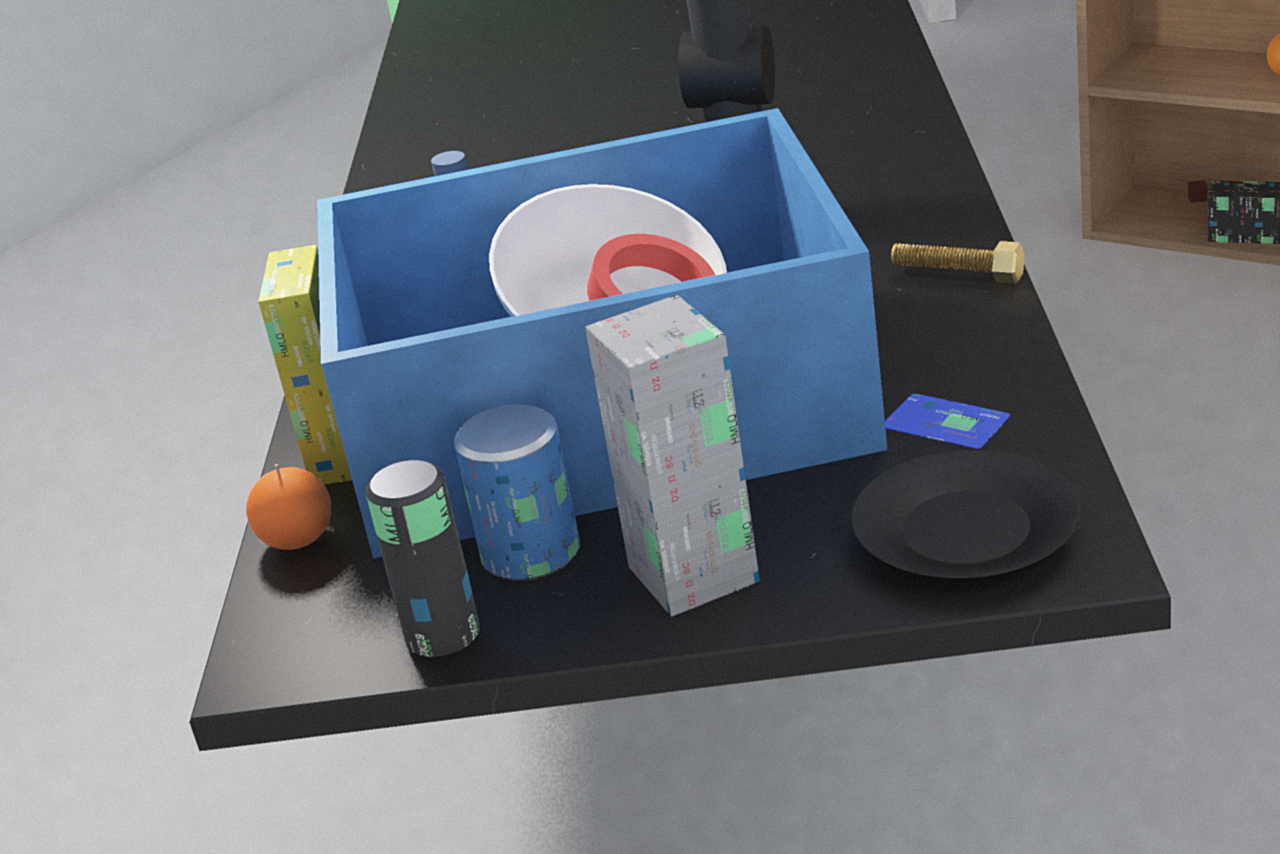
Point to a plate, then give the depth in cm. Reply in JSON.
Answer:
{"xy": [966, 513], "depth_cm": 134.5}

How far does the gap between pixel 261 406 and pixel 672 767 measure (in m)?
1.201

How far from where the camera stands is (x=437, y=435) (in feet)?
4.501

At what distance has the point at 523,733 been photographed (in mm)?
2282

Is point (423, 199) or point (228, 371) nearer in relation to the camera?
point (423, 199)

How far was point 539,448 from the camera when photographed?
1.311m

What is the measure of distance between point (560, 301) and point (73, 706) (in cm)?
124.2

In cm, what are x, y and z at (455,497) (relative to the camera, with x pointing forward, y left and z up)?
(140.0, 13.8, -5.3)

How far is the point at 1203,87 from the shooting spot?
295.5 centimetres

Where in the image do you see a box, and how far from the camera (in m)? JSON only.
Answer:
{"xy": [674, 452], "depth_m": 1.239}

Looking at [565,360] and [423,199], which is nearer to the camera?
[565,360]

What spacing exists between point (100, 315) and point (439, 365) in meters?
2.318

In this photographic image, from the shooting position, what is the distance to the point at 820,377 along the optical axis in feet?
4.589

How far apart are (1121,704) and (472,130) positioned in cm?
99.7

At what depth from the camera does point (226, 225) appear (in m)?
3.769

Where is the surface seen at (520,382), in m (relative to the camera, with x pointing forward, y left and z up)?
(1.361, 0.087, 0.032)

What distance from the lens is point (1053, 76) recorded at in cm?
380.2

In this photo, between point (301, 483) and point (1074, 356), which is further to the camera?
point (1074, 356)

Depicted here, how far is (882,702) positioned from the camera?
2234 millimetres
